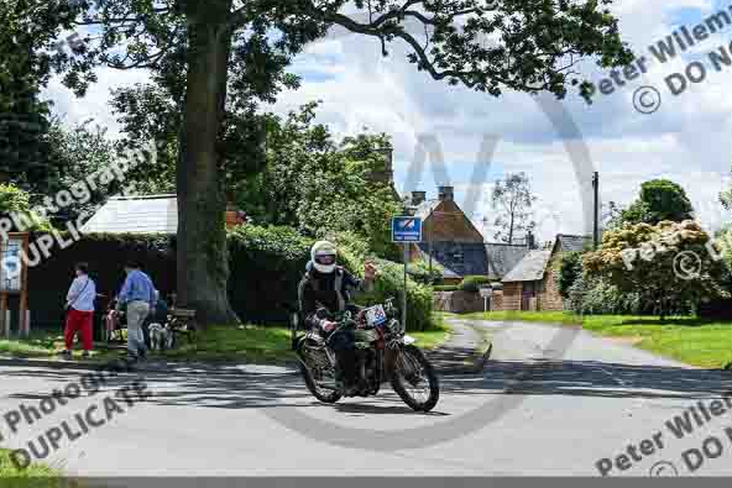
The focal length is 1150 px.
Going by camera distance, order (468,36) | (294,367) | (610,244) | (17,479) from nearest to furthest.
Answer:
(17,479) < (294,367) < (468,36) < (610,244)

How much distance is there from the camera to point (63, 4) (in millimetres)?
23397

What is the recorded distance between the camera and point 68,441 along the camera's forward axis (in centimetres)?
1015

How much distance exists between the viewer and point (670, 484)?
8098 millimetres

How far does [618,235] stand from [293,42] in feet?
93.1

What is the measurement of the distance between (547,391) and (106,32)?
47.5 ft

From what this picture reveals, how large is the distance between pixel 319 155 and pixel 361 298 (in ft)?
86.8

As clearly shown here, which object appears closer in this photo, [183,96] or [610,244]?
[183,96]

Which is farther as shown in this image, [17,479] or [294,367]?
[294,367]

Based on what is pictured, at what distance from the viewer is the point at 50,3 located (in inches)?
900

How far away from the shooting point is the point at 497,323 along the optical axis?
2146 inches

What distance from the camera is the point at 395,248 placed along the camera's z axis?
70.4 meters

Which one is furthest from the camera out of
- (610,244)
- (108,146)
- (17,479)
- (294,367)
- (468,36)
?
(108,146)

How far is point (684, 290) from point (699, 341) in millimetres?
13740

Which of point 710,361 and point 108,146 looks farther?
point 108,146

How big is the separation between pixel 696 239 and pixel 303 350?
3766 centimetres

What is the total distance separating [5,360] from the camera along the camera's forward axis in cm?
2167

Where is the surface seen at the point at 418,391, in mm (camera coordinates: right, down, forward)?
(587, 1641, 12804)

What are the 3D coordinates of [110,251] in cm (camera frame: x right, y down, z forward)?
(-669, 19, 3014)

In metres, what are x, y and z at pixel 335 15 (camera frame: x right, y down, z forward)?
(-0.68, -5.15, 25.73)

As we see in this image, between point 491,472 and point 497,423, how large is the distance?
11.5 ft

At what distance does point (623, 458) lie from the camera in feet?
30.6

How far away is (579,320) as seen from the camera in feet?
182
